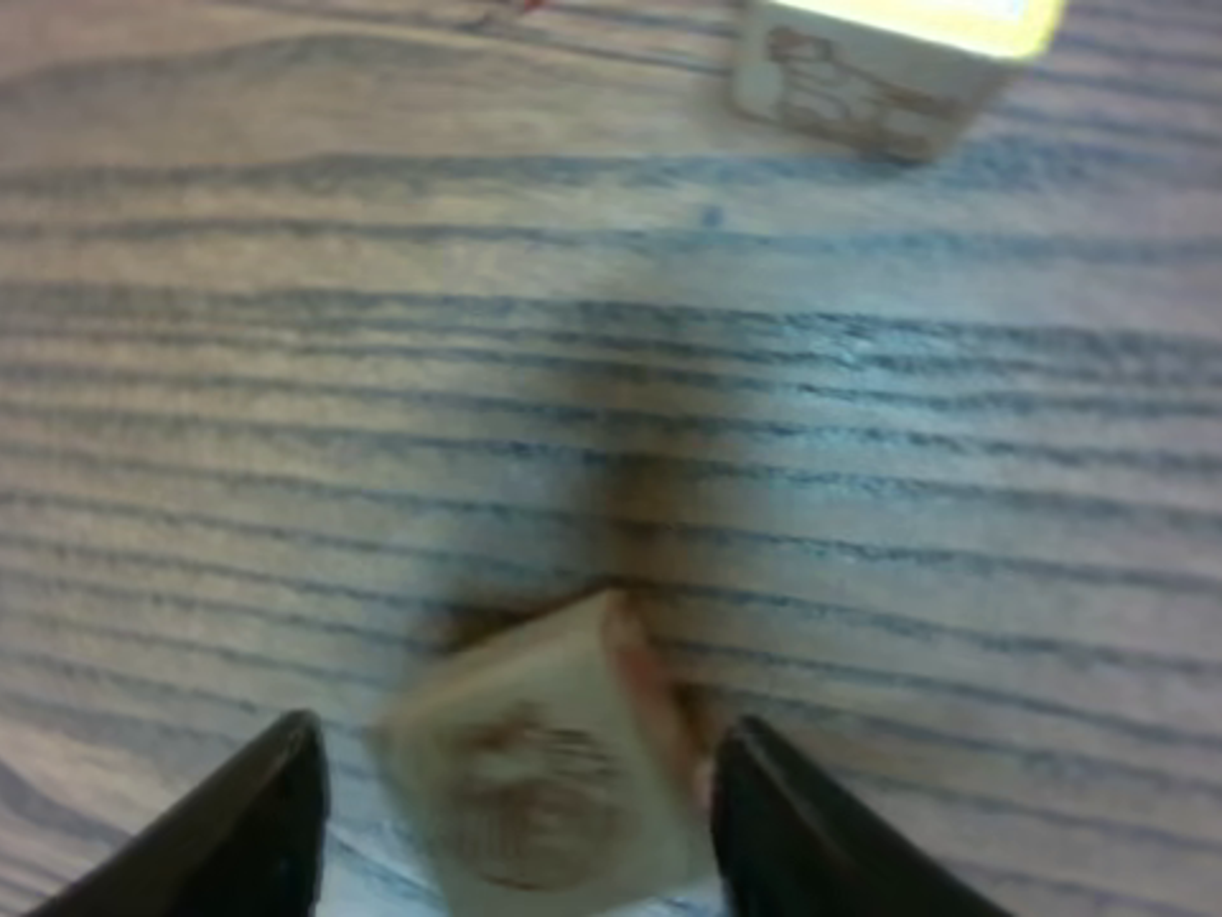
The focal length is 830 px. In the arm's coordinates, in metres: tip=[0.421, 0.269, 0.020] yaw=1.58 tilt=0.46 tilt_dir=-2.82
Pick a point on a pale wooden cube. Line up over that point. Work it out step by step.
Pale wooden cube: at (871, 72)
Going straight down, the gripper lands at: (515, 758)
Error right in the image ≈ 0.041 m
Error up in the image ≈ 0.079 m
Image right, in the arm's axes = (cos(yaw), sin(yaw)) = (cos(1.58), sin(1.58)) = (-0.009, 1.000)
Image up, in the arm's axes = (-sin(yaw), cos(yaw)) = (-1.000, -0.009)
Move = error right · image right + error up · image up = 0.041 · (-0.009, 1.000) + 0.079 · (-1.000, -0.009) = (-0.079, 0.040) m
Goal = tip + move = (0.421, 0.269) + (-0.079, 0.040) = (0.342, 0.309) m
Length of the move = √((-0.079)² + 0.040²) = 0.089 m
Lined up to begin with (within 0.02 m)? 0.089 ≥ 0.02, so no
